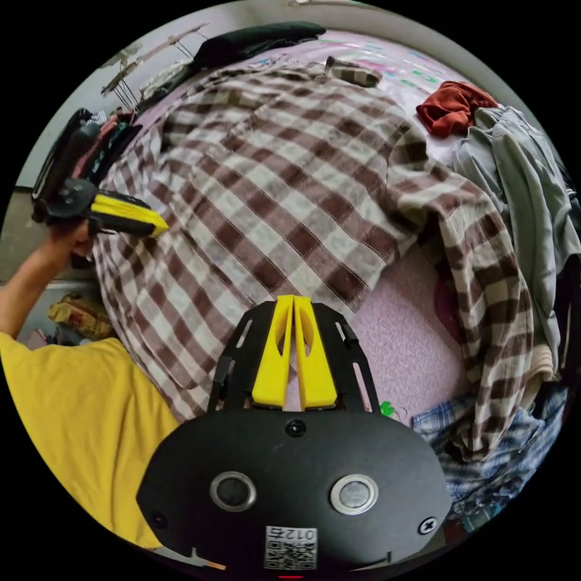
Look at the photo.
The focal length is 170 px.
Quick one: depth of the point at x=241, y=225 in cm? Return JSON. Answer: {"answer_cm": 20.2}
Please report the distance between the lens and the point at x=359, y=182. (Unit: cm) Return JSON. Answer: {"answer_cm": 17.5}
Compute the norm of the vector from the point at x=437, y=262 to the point at x=390, y=273. (Unit: cm) Return JSON. Answer: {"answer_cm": 8.0}
Okay, how far behind the point at x=347, y=235 does the point at x=178, y=239 sit in cm? Return JSON. Answer: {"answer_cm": 3.4}
Verify: the point at x=317, y=434 has smaller depth from the camera than the point at x=390, y=273. Return JSON. Answer: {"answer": true}
how far is it the point at x=317, y=434 to the point at x=359, y=182
(Unit: cm) Return JSON. Answer: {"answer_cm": 24.2}
What's the z-distance of the point at x=437, y=262 from the camera in cm? Return JSON. Answer: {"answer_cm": 17.7}
The point at x=347, y=235 is how far from the point at x=178, y=239 in cm? Return JSON. Answer: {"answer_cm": 23.8}
